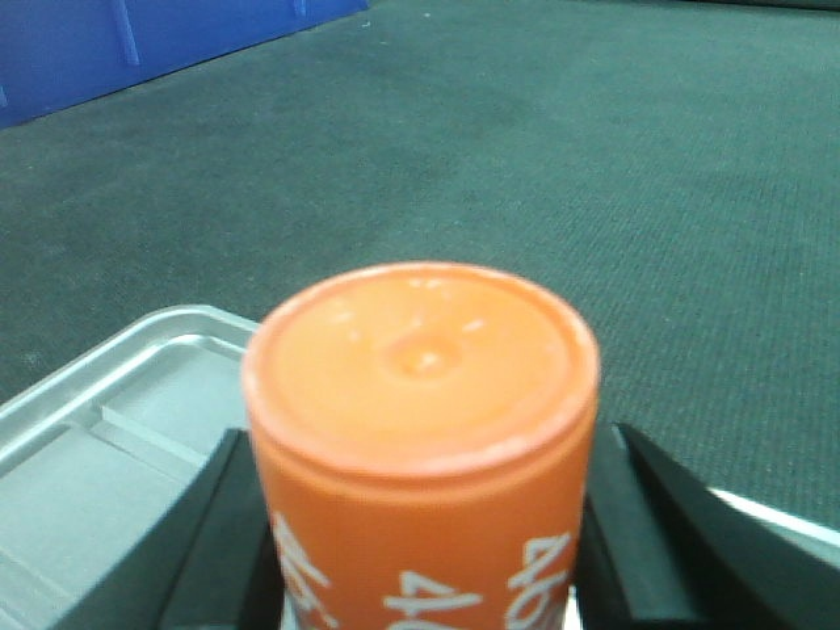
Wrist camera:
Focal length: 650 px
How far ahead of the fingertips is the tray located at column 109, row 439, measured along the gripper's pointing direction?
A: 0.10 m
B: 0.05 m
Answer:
B: 0.05 m
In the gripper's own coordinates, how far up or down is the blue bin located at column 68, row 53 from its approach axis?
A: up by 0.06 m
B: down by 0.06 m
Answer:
A: up by 0.06 m
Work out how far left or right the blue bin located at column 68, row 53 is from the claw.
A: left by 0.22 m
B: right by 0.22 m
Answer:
A: left by 0.22 m
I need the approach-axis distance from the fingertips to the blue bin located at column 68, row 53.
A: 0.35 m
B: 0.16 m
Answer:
A: 0.35 m
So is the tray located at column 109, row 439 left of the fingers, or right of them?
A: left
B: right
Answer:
A: left
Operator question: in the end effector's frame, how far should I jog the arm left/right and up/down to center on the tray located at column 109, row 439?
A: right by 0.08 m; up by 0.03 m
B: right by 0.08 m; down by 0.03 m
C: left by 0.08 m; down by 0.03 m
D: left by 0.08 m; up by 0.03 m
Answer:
C: left by 0.08 m; down by 0.03 m
